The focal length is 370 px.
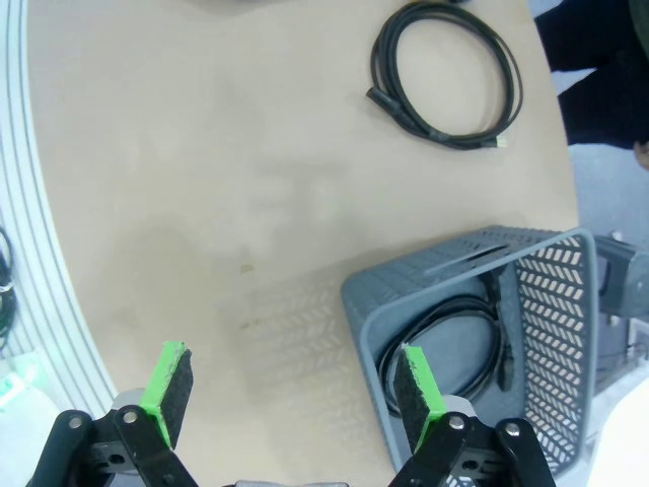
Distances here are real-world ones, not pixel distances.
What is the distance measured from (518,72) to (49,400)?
26.54 inches

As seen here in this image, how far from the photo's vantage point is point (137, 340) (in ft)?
1.126

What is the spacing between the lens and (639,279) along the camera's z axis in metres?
1.036

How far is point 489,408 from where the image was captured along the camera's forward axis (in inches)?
16.53

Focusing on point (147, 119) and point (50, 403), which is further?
point (50, 403)

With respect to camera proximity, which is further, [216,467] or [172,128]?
[216,467]

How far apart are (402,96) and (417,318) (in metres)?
0.226

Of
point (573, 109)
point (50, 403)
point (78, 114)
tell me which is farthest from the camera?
point (573, 109)

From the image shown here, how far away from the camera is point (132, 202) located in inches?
12.65

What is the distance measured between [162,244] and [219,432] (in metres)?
0.220

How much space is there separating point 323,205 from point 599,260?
1.390 metres

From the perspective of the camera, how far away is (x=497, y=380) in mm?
404

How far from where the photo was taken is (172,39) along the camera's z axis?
29.9 cm

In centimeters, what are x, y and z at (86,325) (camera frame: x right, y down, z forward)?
(-25.4, 7.9, 33.2)

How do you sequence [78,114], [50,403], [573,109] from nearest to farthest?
[78,114], [50,403], [573,109]

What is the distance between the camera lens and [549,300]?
0.338 meters

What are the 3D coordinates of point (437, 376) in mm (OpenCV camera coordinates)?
(130, 146, 397)

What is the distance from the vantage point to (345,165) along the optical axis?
0.346 metres

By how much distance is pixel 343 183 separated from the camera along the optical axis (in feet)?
1.143

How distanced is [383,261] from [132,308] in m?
0.261

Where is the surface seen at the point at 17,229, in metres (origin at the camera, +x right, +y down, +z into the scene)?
(-0.335, -0.023, 0.303)

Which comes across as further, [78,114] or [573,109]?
[573,109]

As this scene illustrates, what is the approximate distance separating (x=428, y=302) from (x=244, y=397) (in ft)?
0.723
